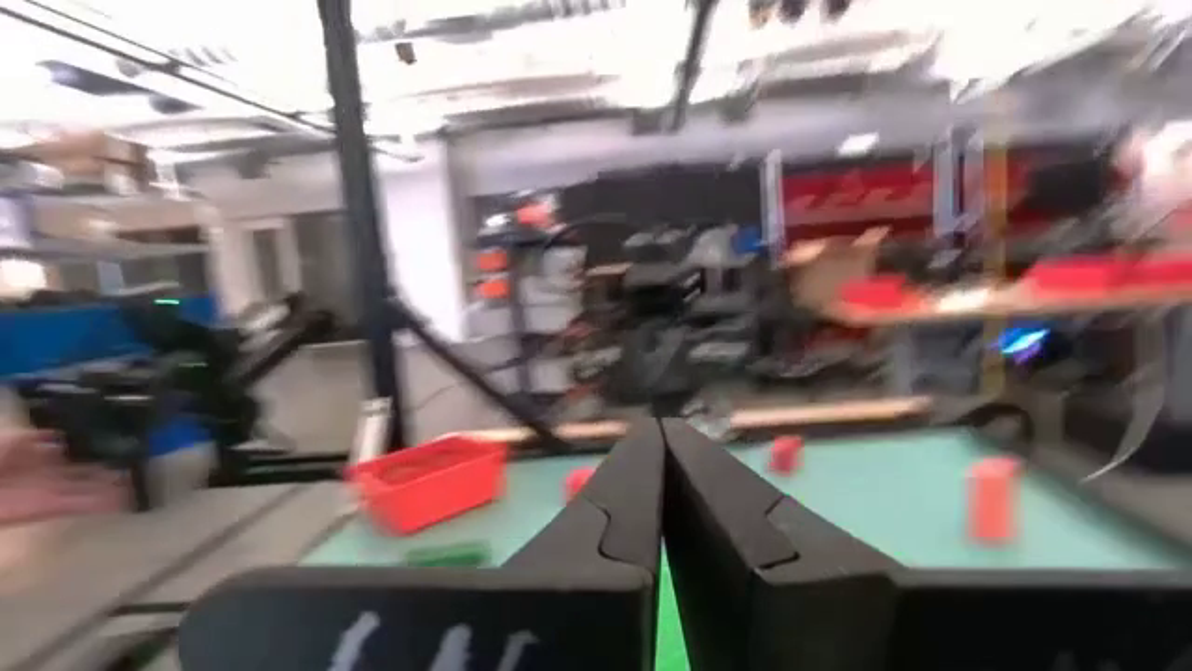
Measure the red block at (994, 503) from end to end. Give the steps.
Real size ≈ 6.7 cm
Edge pixels: (994, 457), (994, 541)
Size in pixels = 541 − 457 = 84 px
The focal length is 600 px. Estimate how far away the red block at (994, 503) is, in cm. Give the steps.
Distance = focal length × real size / size in pixels = 600 × 6.7 / 84 = 47.9 cm
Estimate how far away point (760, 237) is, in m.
4.06
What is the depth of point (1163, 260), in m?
2.19
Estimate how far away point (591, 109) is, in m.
4.48
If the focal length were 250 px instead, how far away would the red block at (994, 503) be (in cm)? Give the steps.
Distance = focal length × real size / size in pixels = 250 × 6.7 / 84 = 19.9 cm
